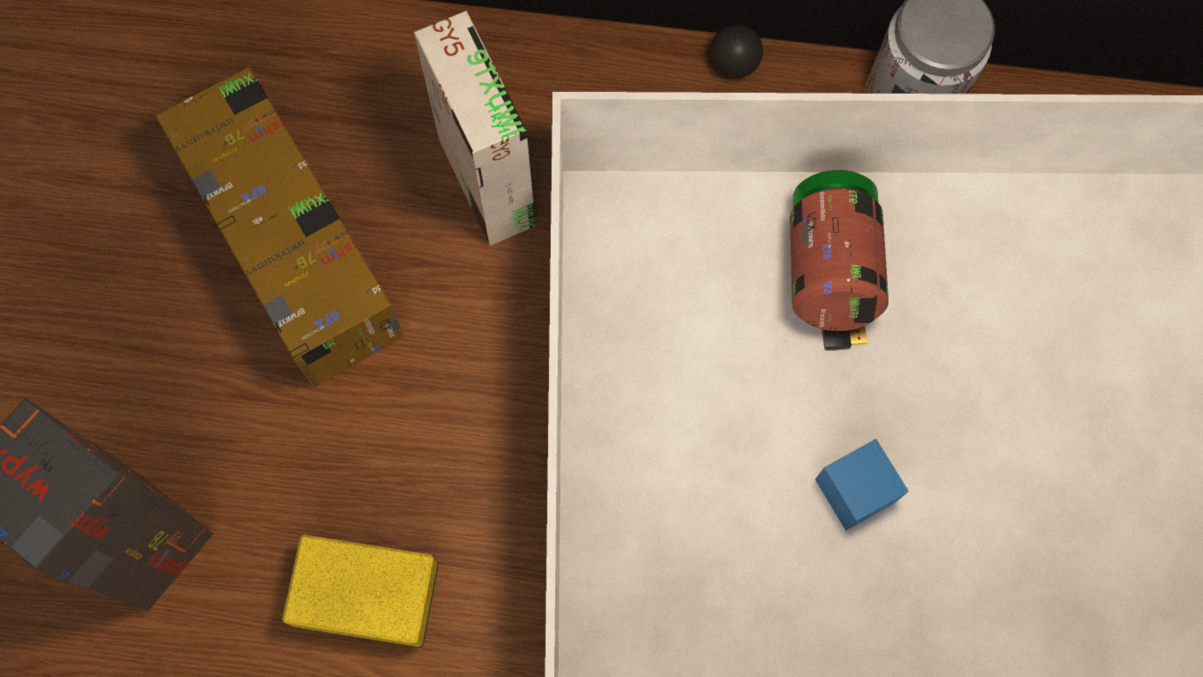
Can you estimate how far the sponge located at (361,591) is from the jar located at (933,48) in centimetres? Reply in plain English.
It's about 52.2 centimetres.

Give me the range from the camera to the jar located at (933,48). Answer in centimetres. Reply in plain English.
I'd say 95.4 centimetres.

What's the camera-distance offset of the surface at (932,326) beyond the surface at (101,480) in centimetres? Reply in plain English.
Looks like 24.3 centimetres.

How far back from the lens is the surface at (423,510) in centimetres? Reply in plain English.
Roughly 97.9 centimetres.

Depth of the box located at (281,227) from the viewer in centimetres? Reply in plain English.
The depth is 96.0 centimetres.

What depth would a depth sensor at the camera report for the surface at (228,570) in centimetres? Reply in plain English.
96.6 centimetres.

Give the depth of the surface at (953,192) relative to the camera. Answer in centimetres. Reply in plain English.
104.8 centimetres, roughly.

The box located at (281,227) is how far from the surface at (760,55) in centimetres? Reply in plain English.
Roughly 37.0 centimetres.

